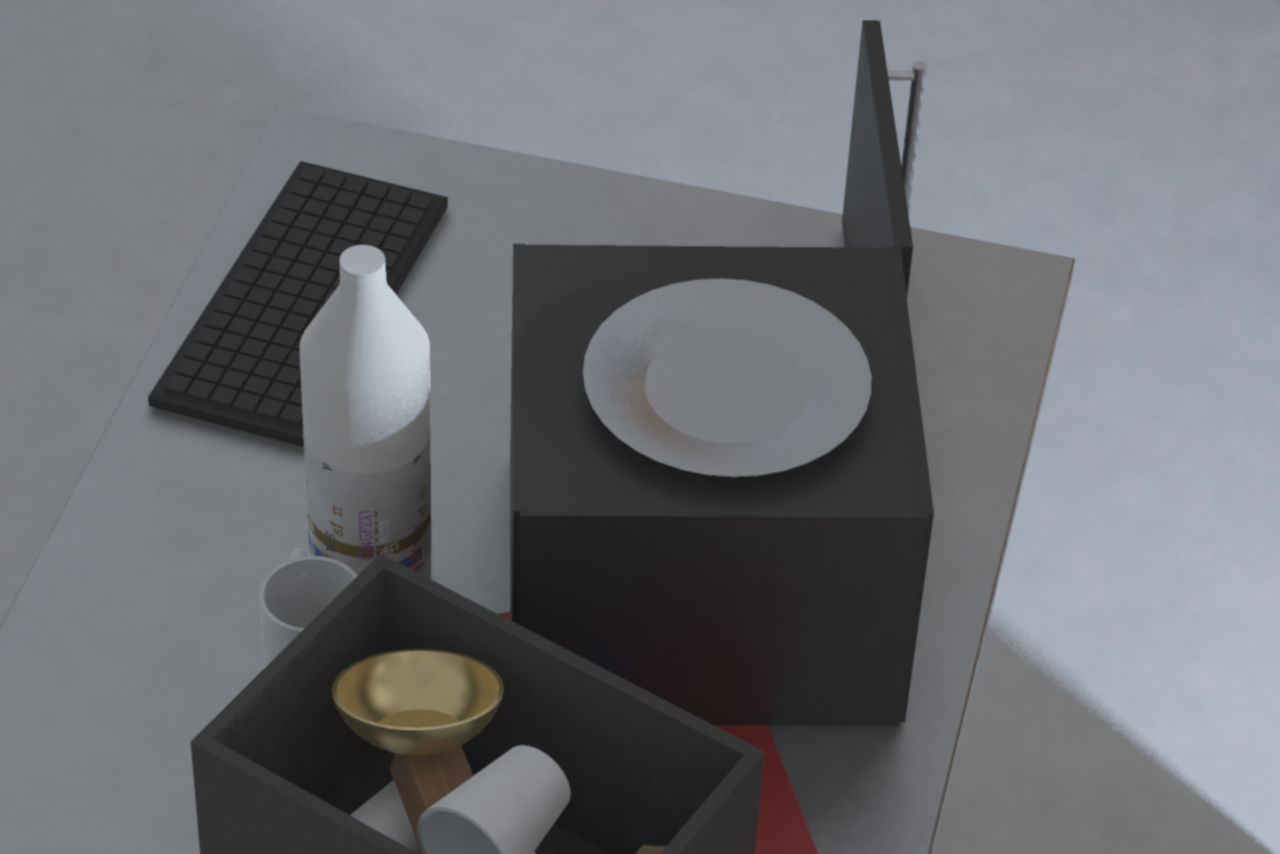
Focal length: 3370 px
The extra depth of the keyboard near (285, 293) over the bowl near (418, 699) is 0.44 meters.
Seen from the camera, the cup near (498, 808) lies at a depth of 2.08 meters.
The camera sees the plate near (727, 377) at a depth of 2.31 meters.
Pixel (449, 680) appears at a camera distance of 2.22 meters.
